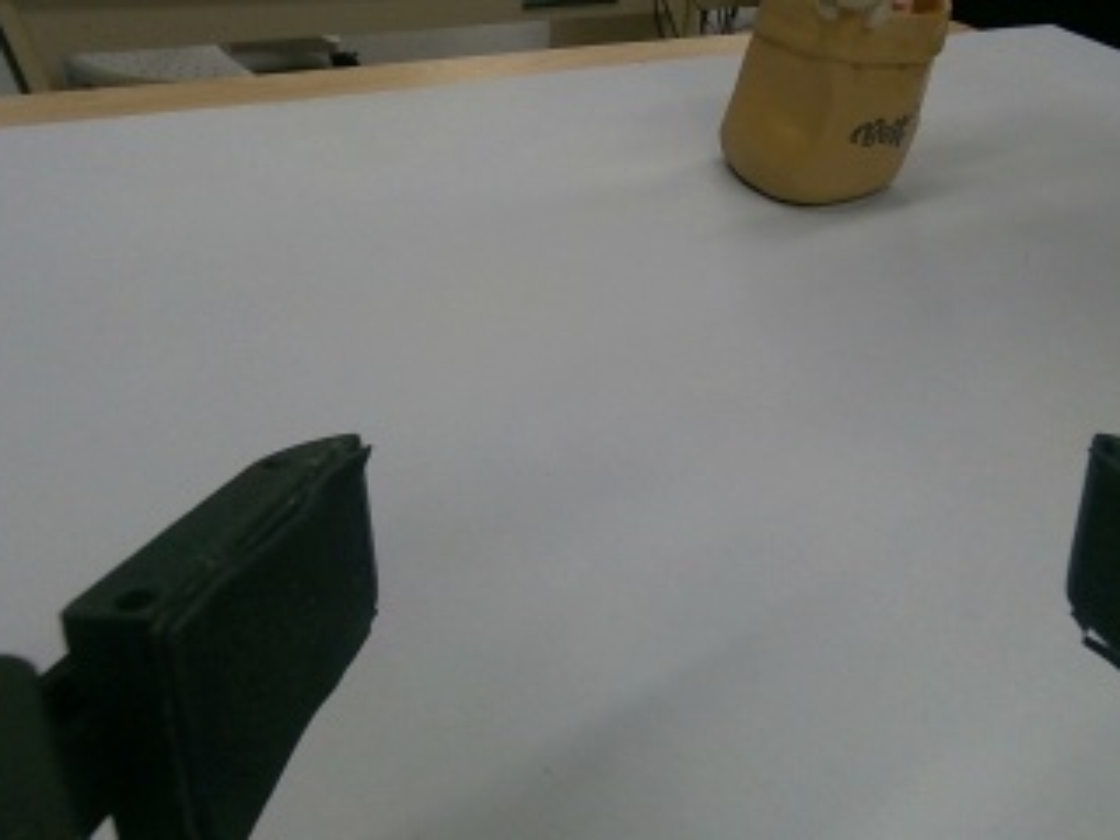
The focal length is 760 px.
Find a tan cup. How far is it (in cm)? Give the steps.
Location: (831, 85)
Opposite edges: (742, 61), (919, 118)
Apparent size = √((919 − 742)² + (118 − 61)²) = 186 px
Physical size ≈ 7.7 cm
Distance = focal length × physical size / apparent size = 760 × 7.7 / 186 = 31.5 cm
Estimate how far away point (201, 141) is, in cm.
31.3
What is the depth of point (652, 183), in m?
0.33
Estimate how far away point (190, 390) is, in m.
0.20
